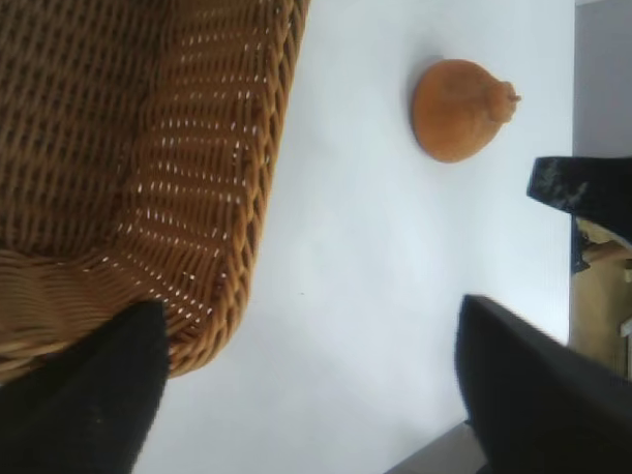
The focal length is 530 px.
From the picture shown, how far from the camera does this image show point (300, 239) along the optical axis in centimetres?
37.9

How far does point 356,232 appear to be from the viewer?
418mm

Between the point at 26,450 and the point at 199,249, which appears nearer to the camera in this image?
the point at 26,450

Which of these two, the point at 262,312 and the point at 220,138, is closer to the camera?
the point at 220,138

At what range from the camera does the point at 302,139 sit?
37.0 cm

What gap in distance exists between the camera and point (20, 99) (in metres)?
0.231

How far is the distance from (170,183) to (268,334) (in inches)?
5.80

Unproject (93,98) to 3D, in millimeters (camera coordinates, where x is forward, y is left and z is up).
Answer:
(254, 106, 66)

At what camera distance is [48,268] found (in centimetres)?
24.0

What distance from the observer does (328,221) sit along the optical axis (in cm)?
39.5

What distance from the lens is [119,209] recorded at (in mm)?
267

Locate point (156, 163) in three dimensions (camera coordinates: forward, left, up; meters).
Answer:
(0.263, 0.078, 0.036)

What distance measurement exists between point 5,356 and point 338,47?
300mm

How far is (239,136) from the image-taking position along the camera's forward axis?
231mm

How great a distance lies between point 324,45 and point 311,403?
26.1 centimetres

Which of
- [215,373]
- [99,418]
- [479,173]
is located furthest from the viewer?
[479,173]

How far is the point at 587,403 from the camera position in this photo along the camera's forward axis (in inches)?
2.93

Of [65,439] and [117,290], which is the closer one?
[65,439]

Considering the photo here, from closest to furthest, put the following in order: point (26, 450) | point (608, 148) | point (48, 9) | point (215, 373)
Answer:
point (26, 450) < point (48, 9) < point (215, 373) < point (608, 148)

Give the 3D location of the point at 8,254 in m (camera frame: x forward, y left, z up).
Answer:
(0.231, 0.131, -0.007)

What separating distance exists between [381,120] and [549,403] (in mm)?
360

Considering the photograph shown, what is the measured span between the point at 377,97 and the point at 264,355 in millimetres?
214

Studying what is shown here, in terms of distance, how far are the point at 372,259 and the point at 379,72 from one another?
0.148 metres
